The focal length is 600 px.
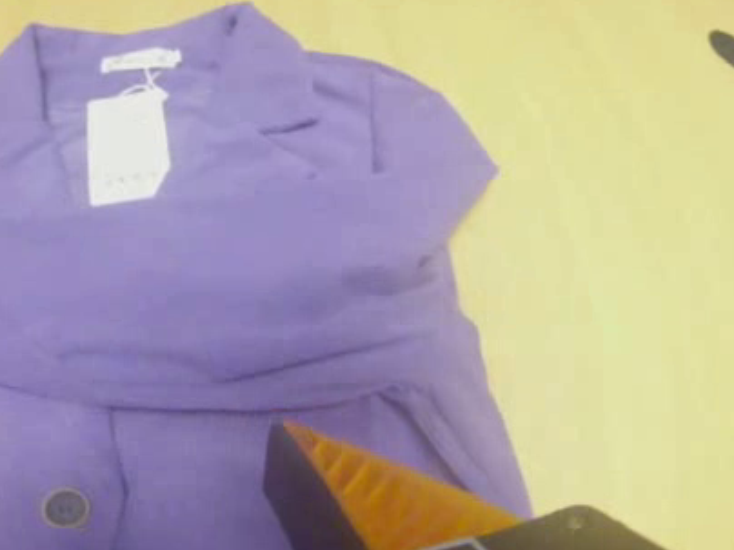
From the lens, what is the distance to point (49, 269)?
256mm

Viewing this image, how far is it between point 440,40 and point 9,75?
1.059 ft

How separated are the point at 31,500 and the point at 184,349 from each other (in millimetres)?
103

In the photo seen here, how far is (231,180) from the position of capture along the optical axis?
0.30 m

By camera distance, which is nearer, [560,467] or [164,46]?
[560,467]

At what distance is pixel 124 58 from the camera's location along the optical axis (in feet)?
1.16

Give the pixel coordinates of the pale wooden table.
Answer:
[691,275]

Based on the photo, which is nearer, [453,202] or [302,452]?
[302,452]

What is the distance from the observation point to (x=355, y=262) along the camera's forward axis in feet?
0.86

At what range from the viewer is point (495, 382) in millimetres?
281

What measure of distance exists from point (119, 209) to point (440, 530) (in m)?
0.24

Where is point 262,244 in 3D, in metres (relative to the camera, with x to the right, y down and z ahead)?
(-0.049, -0.016, 0.271)

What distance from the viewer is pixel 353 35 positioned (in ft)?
1.34

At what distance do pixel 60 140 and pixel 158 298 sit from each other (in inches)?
6.36

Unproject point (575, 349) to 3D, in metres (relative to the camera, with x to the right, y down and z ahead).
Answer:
(0.113, 0.046, 0.293)

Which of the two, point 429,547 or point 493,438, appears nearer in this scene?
point 429,547

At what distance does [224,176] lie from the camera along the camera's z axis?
0.30 meters

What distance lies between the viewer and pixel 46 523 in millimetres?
204
